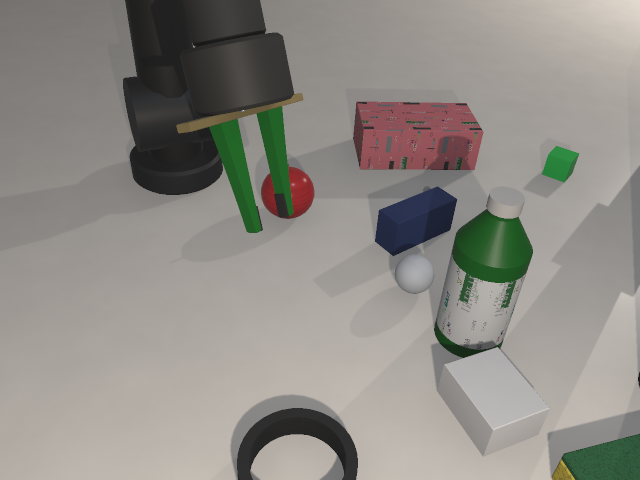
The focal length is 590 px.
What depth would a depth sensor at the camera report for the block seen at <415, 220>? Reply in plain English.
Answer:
Roughly 27.2 in.
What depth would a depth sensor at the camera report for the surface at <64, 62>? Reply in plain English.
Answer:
Roughly 44.1 in.
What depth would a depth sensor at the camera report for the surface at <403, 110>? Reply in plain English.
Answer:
Roughly 34.4 in.
